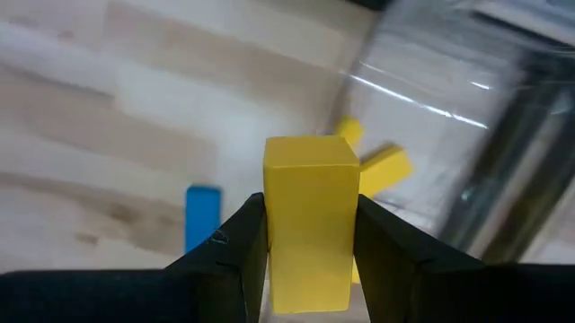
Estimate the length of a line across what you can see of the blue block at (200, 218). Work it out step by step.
Real size ≈ 3.1 cm
Edges: (185, 218), (219, 218)
Size in pixels = 219 - 185 = 34 px
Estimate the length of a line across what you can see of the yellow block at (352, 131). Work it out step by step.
Real size ≈ 2.3 cm
Edges: (340, 121), (361, 139)
Size in pixels = √((361 - 340)² + (139 - 121)²) = 28 px
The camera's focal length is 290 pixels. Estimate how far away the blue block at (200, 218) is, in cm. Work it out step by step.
Distance from the camera = focal length × real size / size in pixels = 290 × 3.1 / 34 = 26.4 cm
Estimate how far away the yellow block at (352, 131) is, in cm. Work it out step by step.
Distance from the camera = focal length × real size / size in pixels = 290 × 2.3 / 28 = 23.8 cm
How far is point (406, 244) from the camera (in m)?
0.07
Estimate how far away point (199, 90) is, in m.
0.25
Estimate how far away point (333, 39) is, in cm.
23.4
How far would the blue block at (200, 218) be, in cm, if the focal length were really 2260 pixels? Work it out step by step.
Distance from the camera = focal length × real size / size in pixels = 2260 × 3.1 / 34 = 206.1 cm
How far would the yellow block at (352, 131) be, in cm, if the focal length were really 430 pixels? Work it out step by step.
Distance from the camera = focal length × real size / size in pixels = 430 × 2.3 / 28 = 35.3 cm
